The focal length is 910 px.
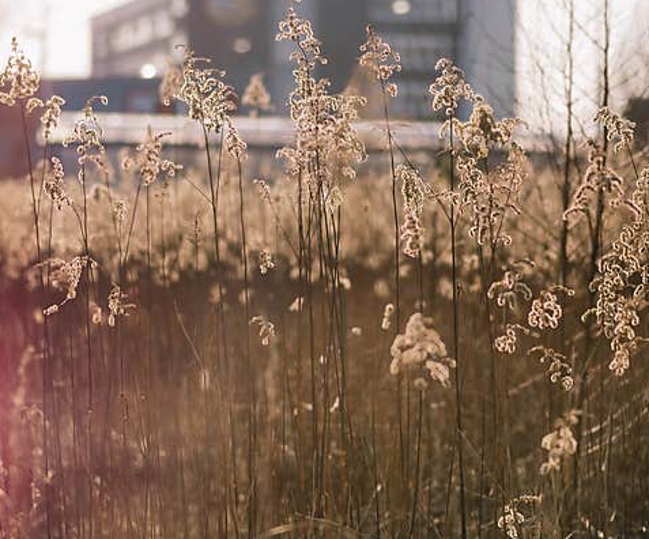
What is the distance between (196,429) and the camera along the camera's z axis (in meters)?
3.39

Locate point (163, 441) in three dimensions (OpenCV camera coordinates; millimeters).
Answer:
(-588, 626, 3354)

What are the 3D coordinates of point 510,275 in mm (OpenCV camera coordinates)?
(450, 13, 2234)

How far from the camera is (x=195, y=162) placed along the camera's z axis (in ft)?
32.8

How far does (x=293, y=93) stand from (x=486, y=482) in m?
2.16

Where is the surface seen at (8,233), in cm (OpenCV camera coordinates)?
(-181, -21, 513)

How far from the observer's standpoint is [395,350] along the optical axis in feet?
6.93

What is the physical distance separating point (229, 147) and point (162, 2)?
63805 millimetres

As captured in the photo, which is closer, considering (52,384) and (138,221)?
(52,384)

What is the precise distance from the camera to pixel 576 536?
108 inches

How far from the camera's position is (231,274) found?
5165mm

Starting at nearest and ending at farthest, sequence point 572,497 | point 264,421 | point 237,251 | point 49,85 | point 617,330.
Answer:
point 617,330 → point 572,497 → point 264,421 → point 237,251 → point 49,85

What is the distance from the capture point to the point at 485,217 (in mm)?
2358

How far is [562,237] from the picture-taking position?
3904 mm

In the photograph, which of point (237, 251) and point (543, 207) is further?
point (237, 251)

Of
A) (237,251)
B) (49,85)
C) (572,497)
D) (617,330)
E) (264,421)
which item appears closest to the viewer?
(617,330)

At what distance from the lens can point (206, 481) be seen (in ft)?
8.89

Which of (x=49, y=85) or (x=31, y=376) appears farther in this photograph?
(x=49, y=85)

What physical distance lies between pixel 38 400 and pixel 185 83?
2.16 m

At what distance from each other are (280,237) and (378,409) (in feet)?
4.32

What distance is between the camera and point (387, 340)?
408 cm

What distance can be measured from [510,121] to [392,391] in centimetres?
199

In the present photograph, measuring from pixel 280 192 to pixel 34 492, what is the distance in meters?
1.31
